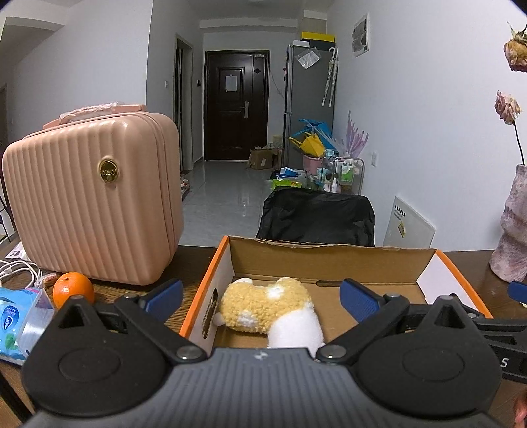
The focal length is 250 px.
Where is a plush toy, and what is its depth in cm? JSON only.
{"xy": [280, 311], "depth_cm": 23.9}
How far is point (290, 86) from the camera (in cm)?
244.4
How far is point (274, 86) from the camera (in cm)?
399.2
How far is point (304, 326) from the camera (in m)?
0.222
